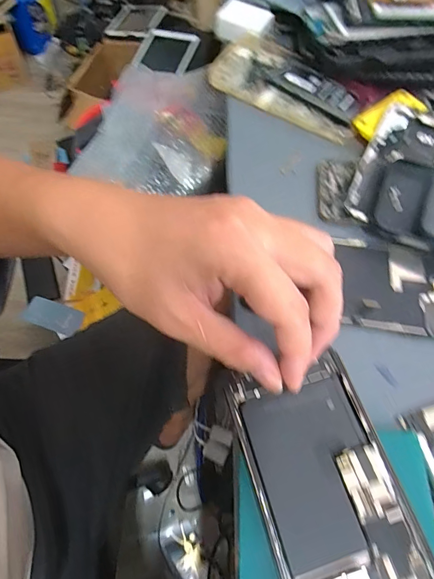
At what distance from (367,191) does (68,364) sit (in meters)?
0.395

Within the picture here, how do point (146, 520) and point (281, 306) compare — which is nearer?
point (281, 306)

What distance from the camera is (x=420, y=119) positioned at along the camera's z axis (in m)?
0.340

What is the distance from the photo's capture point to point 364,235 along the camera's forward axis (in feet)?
0.991

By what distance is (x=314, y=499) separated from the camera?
0.655ft

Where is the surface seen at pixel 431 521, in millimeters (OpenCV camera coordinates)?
(124, 135, 213)

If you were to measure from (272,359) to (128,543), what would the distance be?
33.08 inches

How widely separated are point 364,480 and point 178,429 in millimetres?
660

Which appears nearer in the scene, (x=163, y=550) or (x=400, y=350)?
(x=400, y=350)

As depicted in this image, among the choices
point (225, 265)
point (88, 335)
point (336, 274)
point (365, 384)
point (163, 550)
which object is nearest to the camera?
point (225, 265)

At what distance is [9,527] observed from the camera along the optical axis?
312 millimetres

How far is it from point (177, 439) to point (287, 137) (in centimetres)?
74.3

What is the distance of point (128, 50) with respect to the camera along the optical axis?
50.31 inches

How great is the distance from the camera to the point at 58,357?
0.473 meters

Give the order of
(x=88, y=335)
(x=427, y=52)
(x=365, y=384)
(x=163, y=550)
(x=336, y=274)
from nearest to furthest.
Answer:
(x=336, y=274) → (x=365, y=384) → (x=427, y=52) → (x=88, y=335) → (x=163, y=550)

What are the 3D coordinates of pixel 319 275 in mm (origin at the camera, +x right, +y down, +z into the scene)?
(53, -7, 190)

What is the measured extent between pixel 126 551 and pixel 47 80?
1633 mm

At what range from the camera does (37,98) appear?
1439 mm

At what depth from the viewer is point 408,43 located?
0.358 meters

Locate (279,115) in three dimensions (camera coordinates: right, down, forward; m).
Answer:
(0.063, -0.174, 0.367)

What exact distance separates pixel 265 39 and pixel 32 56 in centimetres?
153.3

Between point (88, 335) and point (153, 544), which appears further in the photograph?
point (153, 544)

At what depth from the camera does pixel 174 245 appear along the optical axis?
174 mm
